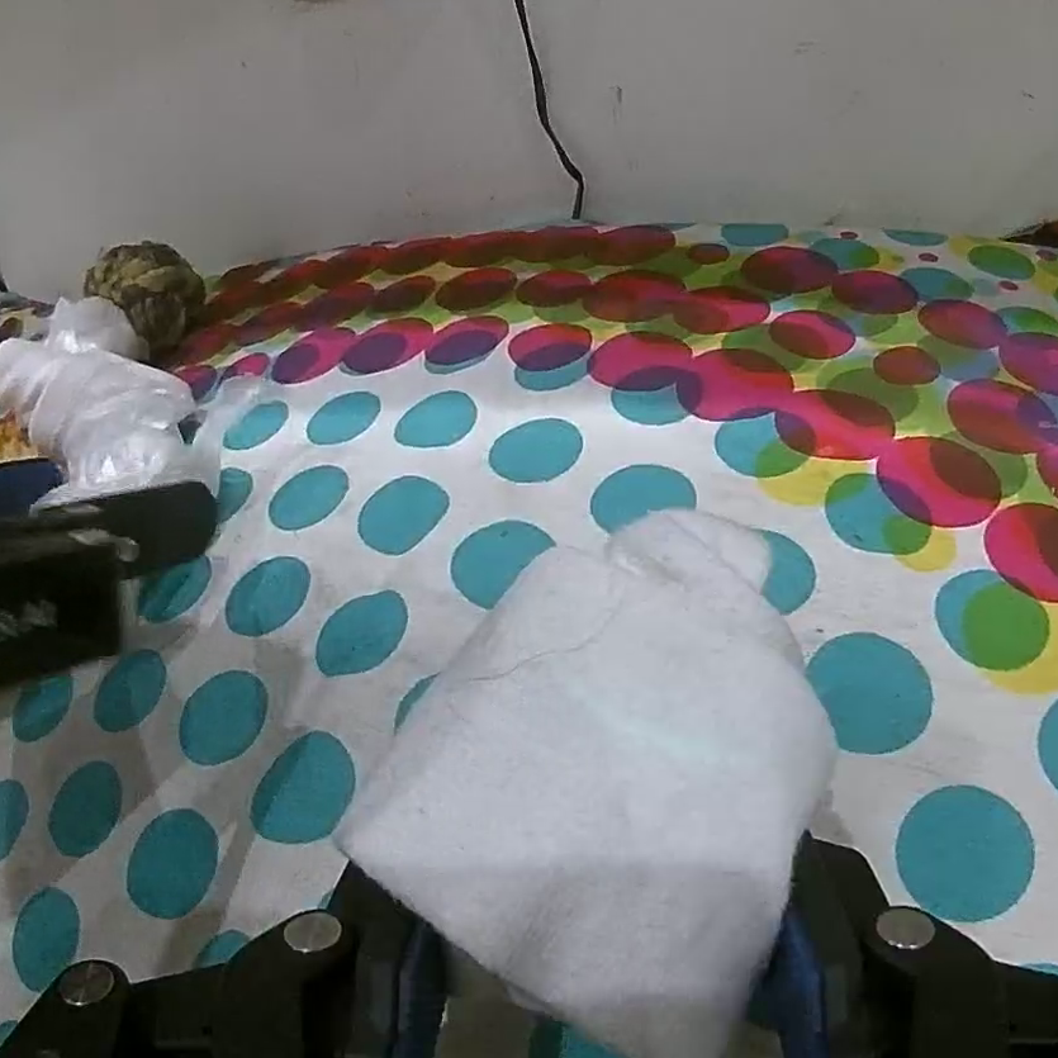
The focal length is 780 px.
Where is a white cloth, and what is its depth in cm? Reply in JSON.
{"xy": [594, 801], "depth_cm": 8.1}
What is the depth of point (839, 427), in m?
0.184
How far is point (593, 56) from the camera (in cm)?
23.1
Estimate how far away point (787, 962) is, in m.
0.078
